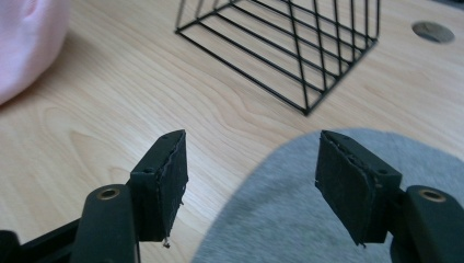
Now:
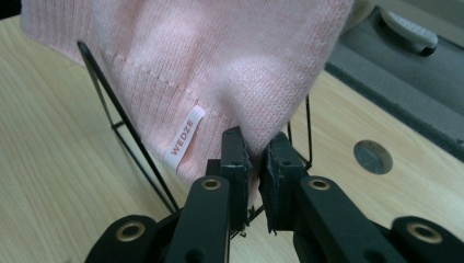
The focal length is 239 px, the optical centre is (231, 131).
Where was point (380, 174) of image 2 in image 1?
[446, 44]
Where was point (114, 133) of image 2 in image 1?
[178, 36]
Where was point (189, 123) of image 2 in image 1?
out of view
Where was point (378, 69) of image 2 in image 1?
hidden
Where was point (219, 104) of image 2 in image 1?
out of view
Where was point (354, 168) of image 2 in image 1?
[418, 41]
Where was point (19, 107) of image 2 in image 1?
[77, 27]
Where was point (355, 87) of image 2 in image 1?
hidden
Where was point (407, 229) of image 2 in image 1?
on the gripper
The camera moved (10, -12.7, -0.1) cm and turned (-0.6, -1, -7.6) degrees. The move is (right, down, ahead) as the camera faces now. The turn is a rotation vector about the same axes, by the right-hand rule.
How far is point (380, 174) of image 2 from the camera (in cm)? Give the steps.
In image 1: (446, 44)
Lens distortion: small
With the camera's turn undone = (446, 44) rotated by (0.6, 1, 7.6) degrees = (464, 70)
Parallax in y = 70 - 174 = -104 px
Pixels from centre = 70 - 131 = -61 px
Depth = (focal length × move down - pixels from centre × move ahead) / parallax = (239 × (-12.7) - (-61) × (-0.1)) / (-104) = (-3035.3 - 6.1) / (-104) = -3041.4 / (-104) = 29.2 cm
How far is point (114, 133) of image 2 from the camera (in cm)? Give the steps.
In image 1: (178, 36)
Lens distortion: small
With the camera's turn undone = (178, 36) rotated by (0.6, 1, 7.6) degrees = (195, 27)
Parallax in y = 27 - 133 = -106 px
Pixels from centre = 27 - 131 = -104 px
Depth = (focal length × move down - pixels from centre × move ahead) / parallax = (239 × (-12.7) - (-104) × (-0.1)) / (-106) = (-3035.3 - 10.4) / (-106) = -3045.7 / (-106) = 28.7 cm
